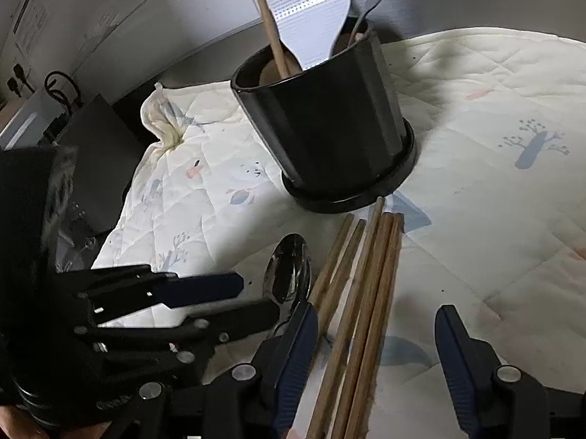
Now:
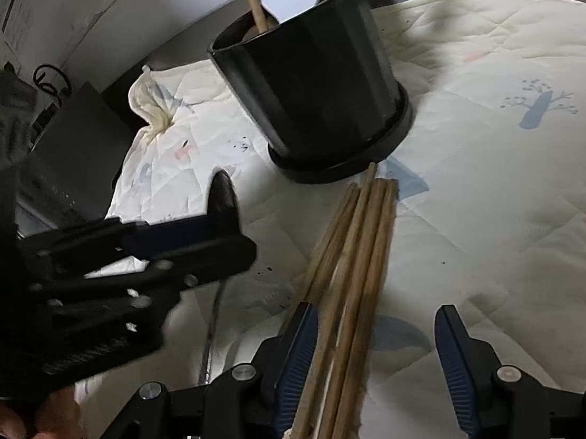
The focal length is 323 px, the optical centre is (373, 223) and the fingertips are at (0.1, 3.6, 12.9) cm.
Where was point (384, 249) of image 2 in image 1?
[390, 277]
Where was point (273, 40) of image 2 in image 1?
[296, 84]
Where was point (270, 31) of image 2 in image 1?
[295, 76]
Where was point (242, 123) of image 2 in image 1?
[255, 148]
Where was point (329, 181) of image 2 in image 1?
[340, 211]
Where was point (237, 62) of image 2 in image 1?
[261, 102]
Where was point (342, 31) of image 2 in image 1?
[359, 79]
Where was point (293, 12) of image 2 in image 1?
[311, 52]
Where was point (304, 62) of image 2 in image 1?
[324, 107]
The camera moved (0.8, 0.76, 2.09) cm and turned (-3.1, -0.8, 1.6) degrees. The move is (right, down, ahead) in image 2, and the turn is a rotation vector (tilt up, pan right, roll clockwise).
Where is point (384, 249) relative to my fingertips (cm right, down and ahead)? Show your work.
Match in image 1: (390, 277)
Lens distortion: small
Corrected for the turn = (390, 277) rotated by (3.1, 0.8, -1.6) degrees = (396, 259)
Parallax in x = 396 - 384 = 12 px
Pixels from centre = 396 - 373 = 23 px
Depth = (focal length * move right - pixels from centre * move ahead) / parallax = (323 * 0.8 - 23 * 2.09) / 12 = (258.4 - 48.07) / 12 = 210.33 / 12 = 17.5 cm
Right of the camera = (x - centre x) * depth / focal length = (384 - 373) * 17.5 / 323 = 0.6 cm
Down from the camera = (y - centre y) * depth / focal length = (249 - 223) * 17.5 / 323 = 1.4 cm
From the fingertips = (right, down, depth) - fingertips = (0.6, 1.4, 17.5) - (0.1, 3.6, 12.9) = (0.5, -2.2, 4.6) cm
Between the fingers? no
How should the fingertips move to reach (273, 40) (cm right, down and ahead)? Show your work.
Match in image 1: (296, 84)
Lens distortion: too large to triangulate
Estimated depth ≈ 13.4 cm
Right of the camera ≈ -4.9 cm
Down from the camera ≈ -9.0 cm
From the fingertips = (right, down, depth) - fingertips = (-4.9, -9.0, 13.4) - (0.1, 3.6, 12.9) = (-5.0, -12.6, 0.5) cm
Between the fingers? no
